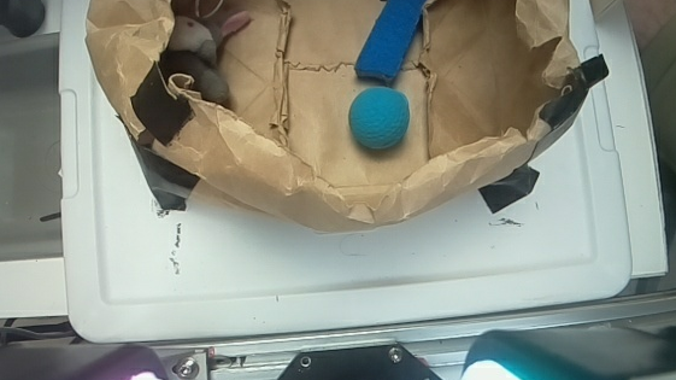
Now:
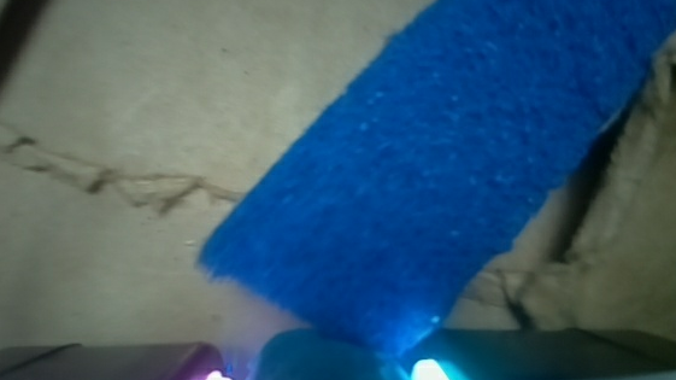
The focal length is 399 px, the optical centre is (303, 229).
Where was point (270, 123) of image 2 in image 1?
[353, 45]
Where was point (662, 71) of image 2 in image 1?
[425, 9]
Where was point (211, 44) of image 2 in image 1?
[334, 31]
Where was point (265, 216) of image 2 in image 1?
[364, 54]
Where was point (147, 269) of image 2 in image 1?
[336, 83]
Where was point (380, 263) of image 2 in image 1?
[386, 56]
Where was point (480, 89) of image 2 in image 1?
[394, 23]
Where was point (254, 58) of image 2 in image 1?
[345, 32]
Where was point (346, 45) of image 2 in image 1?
[364, 24]
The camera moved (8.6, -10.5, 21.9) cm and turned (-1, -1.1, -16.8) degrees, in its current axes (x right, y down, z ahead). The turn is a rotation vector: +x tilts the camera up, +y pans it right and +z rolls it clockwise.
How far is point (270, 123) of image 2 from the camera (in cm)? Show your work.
Same point in image 1: (353, 45)
Lens distortion: small
Corrected for the turn = (353, 45) rotated by (1, 1.1, 16.8) degrees = (414, 60)
Shift in x = 414 - 270 = 144 px
Pixels from centre = 414 - 303 = 111 px
Depth = (focal length · move right - pixels from centre · move ahead) / shift = (399 · 8.6 - 111 · 21.9) / 144 = (3431.4 - 2430.9) / 144 = 1000.5 / 144 = 6.9 cm
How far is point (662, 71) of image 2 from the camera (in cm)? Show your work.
Same point in image 1: (425, 9)
Lens distortion: too large to triangulate
Depth ≈ 4.5 cm
